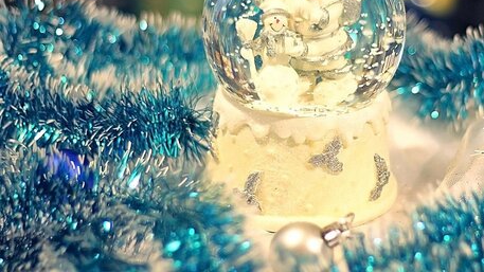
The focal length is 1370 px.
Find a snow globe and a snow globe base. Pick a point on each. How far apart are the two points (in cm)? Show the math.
Snow globe: pixel (304, 75), depth ~ 41.6 cm
Snow globe base: pixel (304, 163), depth ~ 41.4 cm
Gap in the image plane ~ 2.7 cm
Depth gap = 41.6 - 41.4 = 0.2 cm
Distance = sqrt(gap in the image plane**2 + depth gap**2) = sqrt(2.7**2 + 0.2**2) = 2.7 cm
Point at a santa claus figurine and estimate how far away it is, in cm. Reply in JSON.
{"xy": [326, 24], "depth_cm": 41.6}
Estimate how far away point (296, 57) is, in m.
0.41
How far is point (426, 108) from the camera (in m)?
0.47
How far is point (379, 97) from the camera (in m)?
0.43
